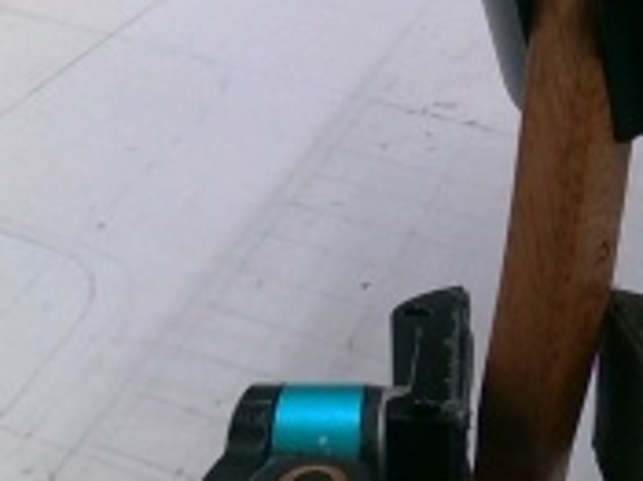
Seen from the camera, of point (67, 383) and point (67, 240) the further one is point (67, 240).
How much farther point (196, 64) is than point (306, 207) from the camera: 81 mm.
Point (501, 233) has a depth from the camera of 293 mm.
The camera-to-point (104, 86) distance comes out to 374 mm.
